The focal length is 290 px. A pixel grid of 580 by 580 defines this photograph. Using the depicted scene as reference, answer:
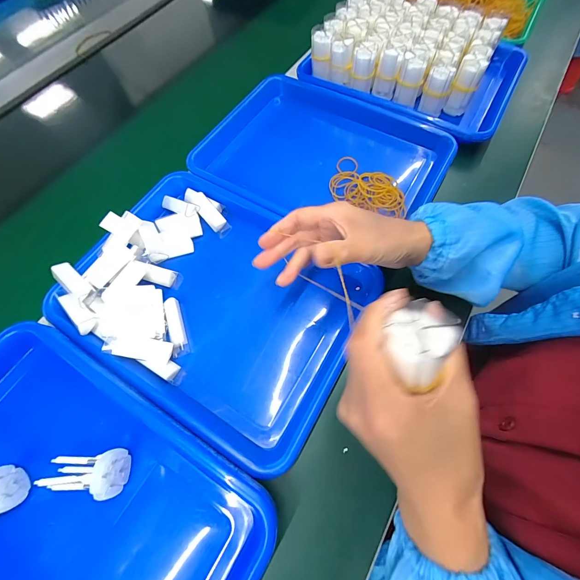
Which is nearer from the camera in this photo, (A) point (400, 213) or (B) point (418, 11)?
(A) point (400, 213)

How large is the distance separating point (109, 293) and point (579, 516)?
428 mm

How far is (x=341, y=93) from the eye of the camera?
1.471 ft

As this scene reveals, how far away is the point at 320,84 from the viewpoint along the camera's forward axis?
452 millimetres

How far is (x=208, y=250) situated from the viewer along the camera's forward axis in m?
0.386

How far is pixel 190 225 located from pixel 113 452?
261 mm

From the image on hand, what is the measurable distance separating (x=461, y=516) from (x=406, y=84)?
0.516 meters

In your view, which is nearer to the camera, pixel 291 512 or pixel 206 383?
pixel 291 512

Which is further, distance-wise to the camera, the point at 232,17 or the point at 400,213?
the point at 232,17

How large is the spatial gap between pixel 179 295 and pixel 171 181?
165mm

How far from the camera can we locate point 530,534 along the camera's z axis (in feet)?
0.587

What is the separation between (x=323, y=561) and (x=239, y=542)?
0.075 m

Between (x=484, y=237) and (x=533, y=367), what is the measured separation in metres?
0.115

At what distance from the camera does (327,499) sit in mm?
271

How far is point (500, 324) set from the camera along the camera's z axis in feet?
0.907

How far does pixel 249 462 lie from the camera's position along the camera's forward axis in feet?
0.901

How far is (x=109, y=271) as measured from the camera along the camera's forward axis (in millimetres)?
352

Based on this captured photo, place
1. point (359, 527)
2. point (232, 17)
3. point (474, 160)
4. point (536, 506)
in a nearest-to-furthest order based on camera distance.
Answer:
point (536, 506) < point (359, 527) < point (474, 160) < point (232, 17)

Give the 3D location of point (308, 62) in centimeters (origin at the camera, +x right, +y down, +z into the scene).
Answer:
(3.1, -38.7, 47.8)

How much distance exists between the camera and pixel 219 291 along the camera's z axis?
0.362 meters

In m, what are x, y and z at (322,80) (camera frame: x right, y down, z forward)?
(0.052, -0.337, 0.453)

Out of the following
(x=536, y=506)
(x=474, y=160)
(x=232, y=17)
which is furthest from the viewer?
(x=232, y=17)

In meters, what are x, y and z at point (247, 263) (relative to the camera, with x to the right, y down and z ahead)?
(-0.055, -0.035, 0.381)
